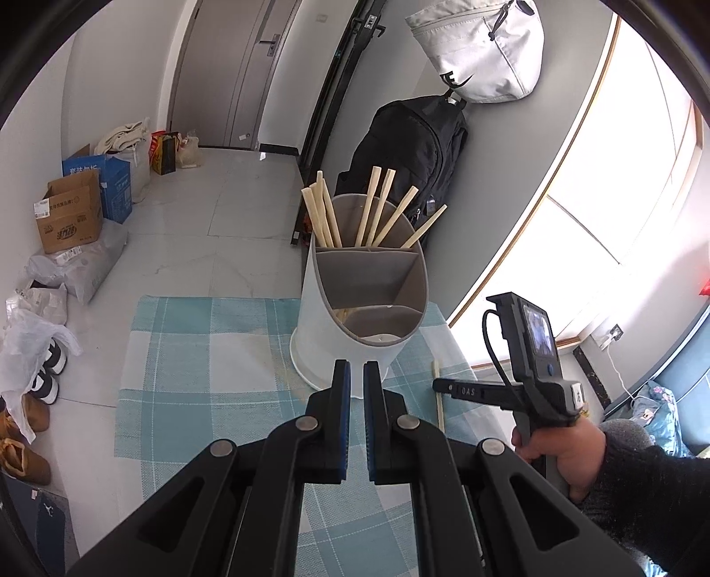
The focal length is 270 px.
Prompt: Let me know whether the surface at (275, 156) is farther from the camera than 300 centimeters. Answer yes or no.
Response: no

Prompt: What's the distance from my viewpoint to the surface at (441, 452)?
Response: approximately 6.3 centimeters

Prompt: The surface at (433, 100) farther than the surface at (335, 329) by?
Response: approximately 22.1 centimeters

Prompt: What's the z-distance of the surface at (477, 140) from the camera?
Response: approximately 42.7 centimeters

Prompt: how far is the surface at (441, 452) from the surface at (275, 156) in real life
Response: approximately 247.0 centimeters

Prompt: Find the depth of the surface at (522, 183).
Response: approximately 35.2 centimeters

